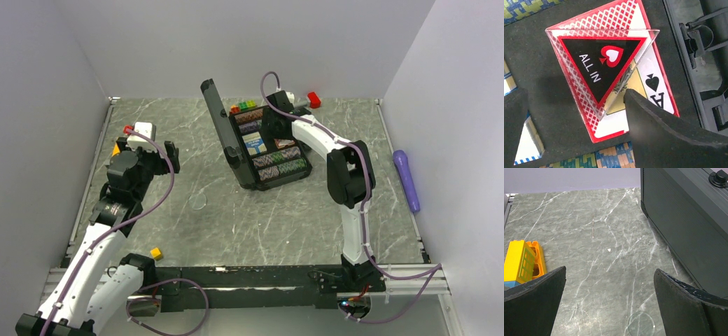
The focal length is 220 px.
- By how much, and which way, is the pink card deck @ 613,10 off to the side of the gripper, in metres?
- right 0.025 m
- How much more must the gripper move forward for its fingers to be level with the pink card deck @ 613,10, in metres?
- roughly 0.036 m
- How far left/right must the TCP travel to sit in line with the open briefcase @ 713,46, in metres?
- right 0.108 m
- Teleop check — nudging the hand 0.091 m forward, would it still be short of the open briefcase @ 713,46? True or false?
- false
